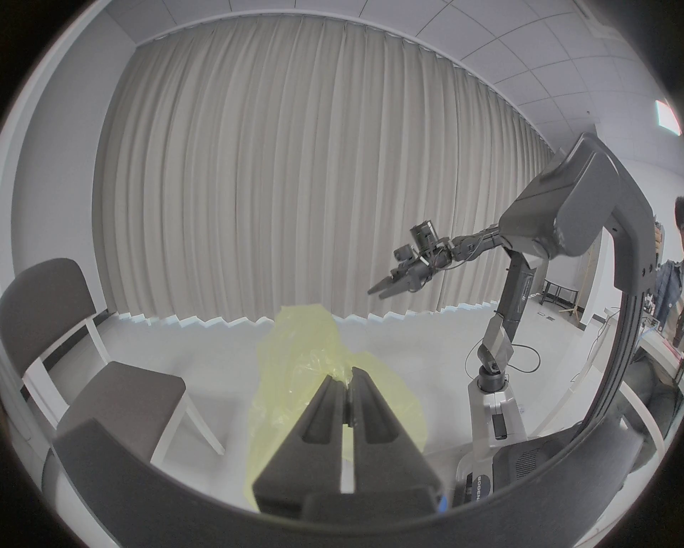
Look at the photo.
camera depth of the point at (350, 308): 164 centimeters
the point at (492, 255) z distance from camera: 176 centimeters
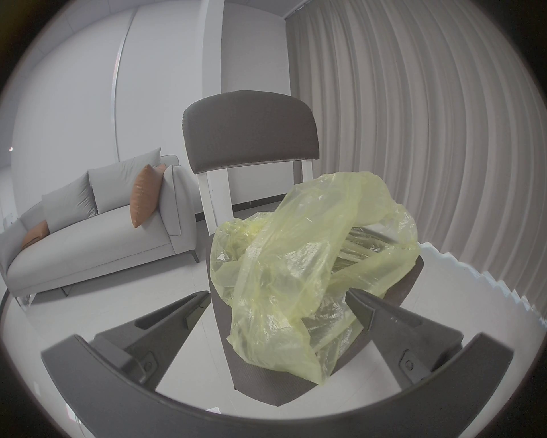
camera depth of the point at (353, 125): 116 centimeters
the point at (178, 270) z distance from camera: 83 centimeters
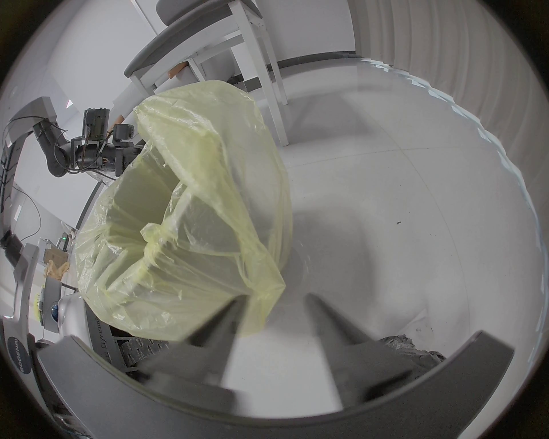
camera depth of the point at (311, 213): 31 centimeters
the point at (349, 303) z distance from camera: 21 centimeters
